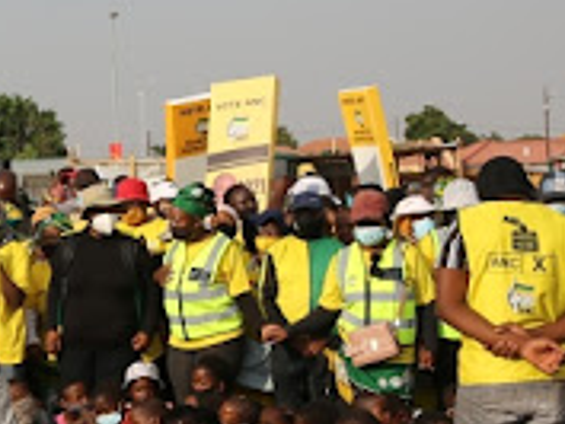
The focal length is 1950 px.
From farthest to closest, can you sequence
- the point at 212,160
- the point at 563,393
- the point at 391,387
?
the point at 212,160, the point at 391,387, the point at 563,393

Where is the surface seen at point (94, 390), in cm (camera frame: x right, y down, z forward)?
(-103, 98, 1071)

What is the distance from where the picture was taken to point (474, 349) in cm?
751

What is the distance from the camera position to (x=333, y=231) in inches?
459

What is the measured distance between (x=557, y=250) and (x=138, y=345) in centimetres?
402

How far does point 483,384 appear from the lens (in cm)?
745

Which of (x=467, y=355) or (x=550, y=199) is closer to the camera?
(x=467, y=355)

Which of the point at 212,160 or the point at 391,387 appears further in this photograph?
the point at 212,160

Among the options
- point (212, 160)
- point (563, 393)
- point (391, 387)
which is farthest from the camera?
point (212, 160)

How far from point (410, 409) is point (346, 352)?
1.49 ft

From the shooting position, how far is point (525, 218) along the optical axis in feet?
24.4

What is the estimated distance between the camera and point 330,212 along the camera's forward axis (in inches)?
459

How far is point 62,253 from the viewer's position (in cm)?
1106

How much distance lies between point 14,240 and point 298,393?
2.07 m

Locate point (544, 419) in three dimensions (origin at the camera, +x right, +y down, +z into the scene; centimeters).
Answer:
(95, 76, 741)

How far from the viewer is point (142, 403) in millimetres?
9818

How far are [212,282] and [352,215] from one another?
1042mm

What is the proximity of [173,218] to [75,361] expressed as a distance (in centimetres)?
98

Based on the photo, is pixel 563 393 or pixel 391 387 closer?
pixel 563 393

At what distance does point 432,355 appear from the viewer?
10.8 m

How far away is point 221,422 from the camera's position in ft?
33.1

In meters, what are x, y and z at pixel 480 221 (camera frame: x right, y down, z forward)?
(0.72, 0.04, 7.47)

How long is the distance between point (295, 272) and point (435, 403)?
1.06 meters
